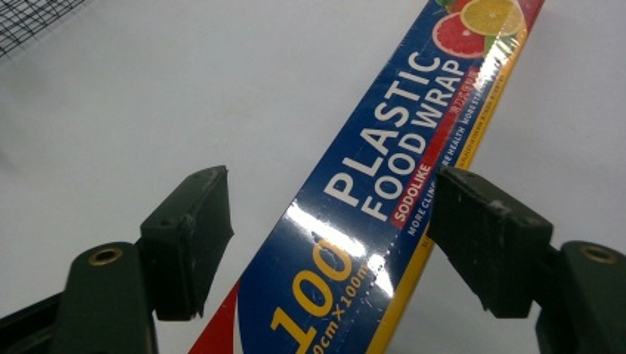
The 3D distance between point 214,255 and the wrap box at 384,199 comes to 60 millimeters.
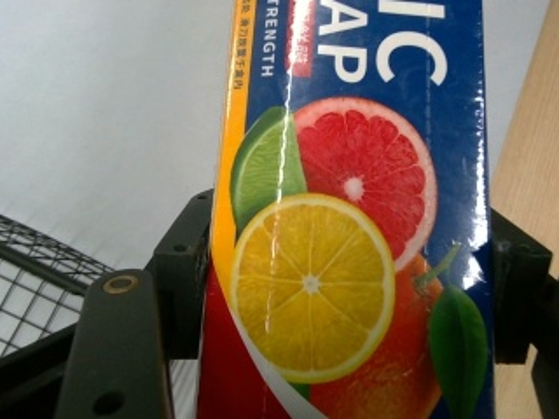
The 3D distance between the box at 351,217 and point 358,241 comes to 5 millimeters.
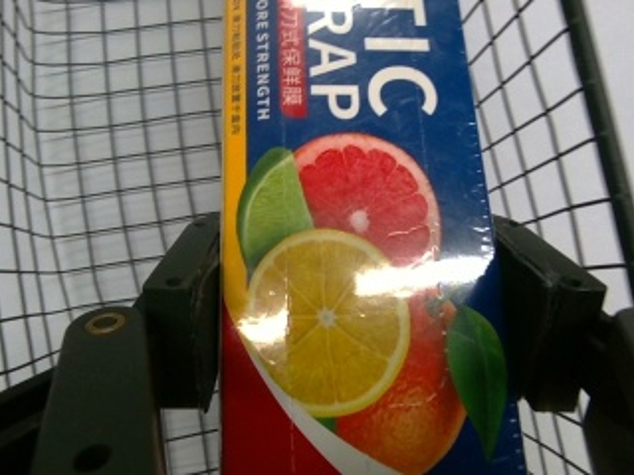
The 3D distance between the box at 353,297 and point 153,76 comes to 141 millimeters.
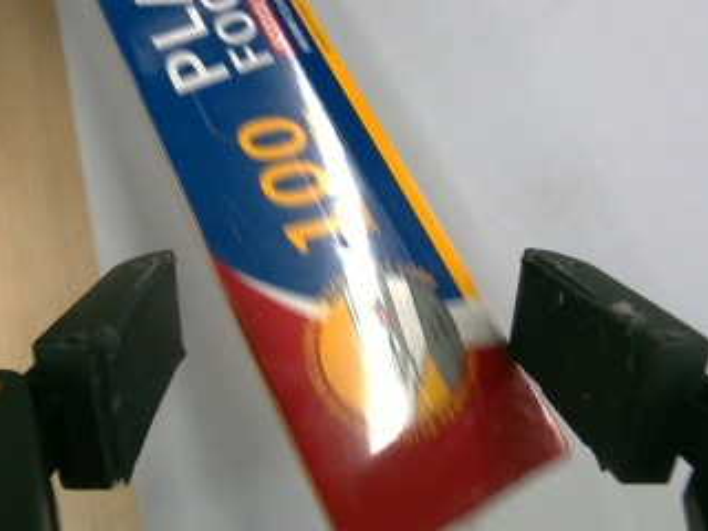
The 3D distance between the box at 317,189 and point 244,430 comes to 113 millimeters.
